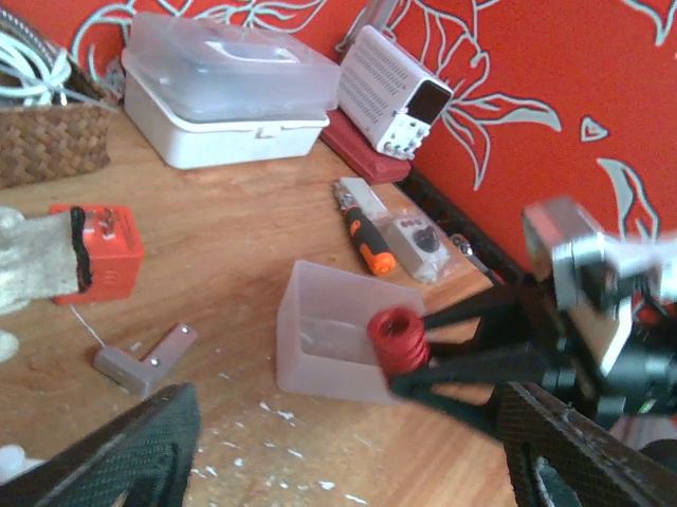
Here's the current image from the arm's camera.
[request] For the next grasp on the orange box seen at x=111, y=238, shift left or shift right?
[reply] left
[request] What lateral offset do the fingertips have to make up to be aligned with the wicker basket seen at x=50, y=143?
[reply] left: 0.277 m
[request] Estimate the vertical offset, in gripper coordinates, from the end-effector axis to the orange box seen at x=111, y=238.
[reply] down: 0.057 m
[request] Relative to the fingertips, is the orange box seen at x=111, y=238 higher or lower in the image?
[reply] higher
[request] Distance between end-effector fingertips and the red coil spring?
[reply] 0.135 m
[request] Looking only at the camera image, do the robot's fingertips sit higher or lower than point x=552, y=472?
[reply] higher
